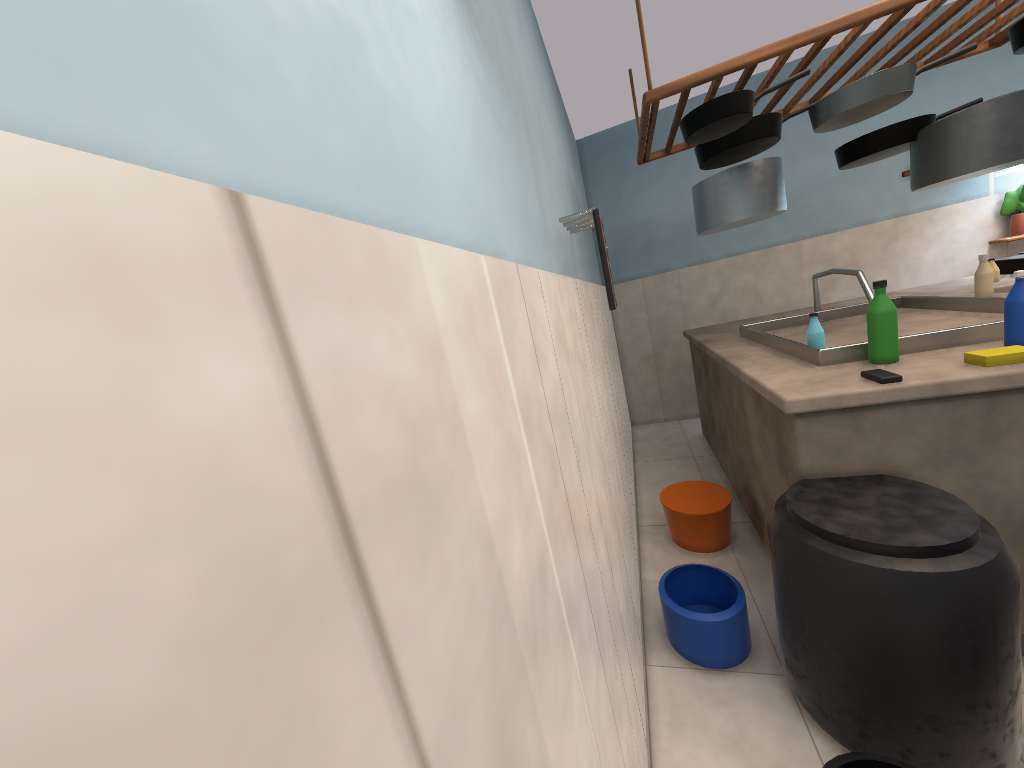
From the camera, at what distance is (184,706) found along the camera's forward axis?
117 mm

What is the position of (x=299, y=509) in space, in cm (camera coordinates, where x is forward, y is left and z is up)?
(16.5, 9.3, -5.5)

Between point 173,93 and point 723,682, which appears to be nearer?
point 173,93

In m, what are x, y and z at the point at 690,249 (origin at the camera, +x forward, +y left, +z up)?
(3.223, -1.519, 1.145)

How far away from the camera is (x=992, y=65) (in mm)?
2499

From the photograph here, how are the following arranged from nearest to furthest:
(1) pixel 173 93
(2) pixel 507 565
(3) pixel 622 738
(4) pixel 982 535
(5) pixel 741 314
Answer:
(1) pixel 173 93 < (2) pixel 507 565 < (3) pixel 622 738 < (4) pixel 982 535 < (5) pixel 741 314

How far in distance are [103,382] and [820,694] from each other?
5.036 feet

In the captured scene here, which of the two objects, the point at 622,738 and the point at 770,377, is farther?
the point at 770,377

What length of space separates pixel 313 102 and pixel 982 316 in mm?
2319

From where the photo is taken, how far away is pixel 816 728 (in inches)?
41.05

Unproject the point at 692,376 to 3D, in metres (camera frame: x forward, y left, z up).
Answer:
(3.426, -1.633, 0.068)

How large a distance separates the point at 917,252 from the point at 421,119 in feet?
12.975

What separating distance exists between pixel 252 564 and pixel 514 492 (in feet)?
0.966

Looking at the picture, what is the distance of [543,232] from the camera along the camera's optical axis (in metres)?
1.070

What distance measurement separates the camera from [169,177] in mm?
137

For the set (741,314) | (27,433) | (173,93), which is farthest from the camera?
(741,314)

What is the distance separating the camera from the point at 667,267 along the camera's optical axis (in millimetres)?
3303

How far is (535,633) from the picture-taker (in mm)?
407

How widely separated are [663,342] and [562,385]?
2972mm

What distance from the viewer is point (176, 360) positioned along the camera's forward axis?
0.130 metres

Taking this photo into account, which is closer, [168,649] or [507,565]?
[168,649]

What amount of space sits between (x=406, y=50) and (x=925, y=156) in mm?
2288

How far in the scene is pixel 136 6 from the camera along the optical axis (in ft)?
0.568
